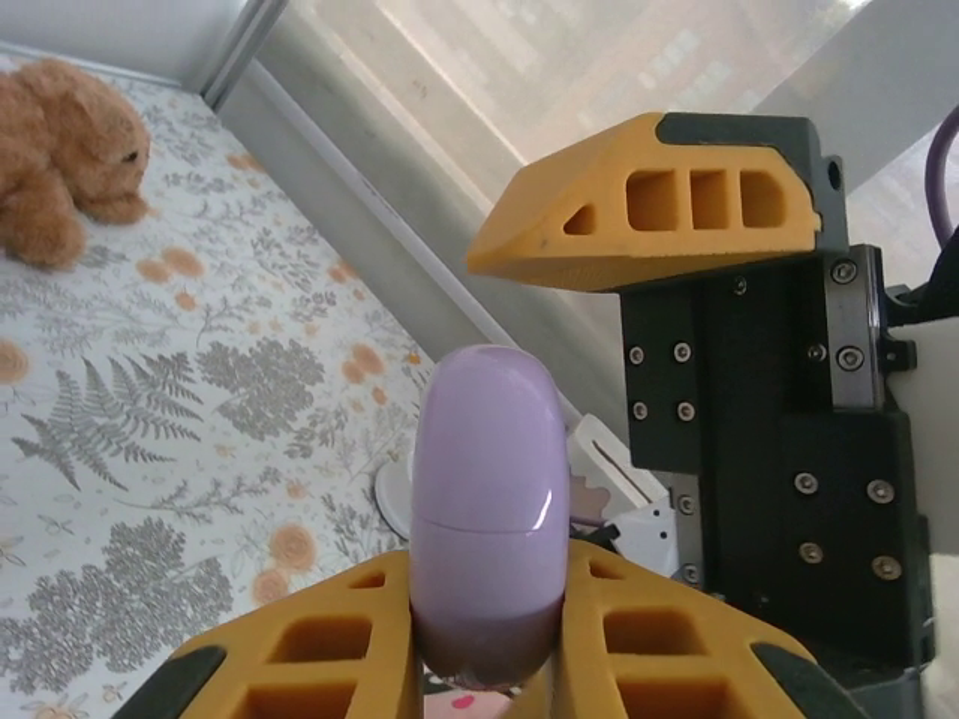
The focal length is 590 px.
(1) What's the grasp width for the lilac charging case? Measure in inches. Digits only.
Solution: 0.7
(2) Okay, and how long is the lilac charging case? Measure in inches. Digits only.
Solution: 1.7
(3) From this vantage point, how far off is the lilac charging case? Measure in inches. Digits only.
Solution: 2.7
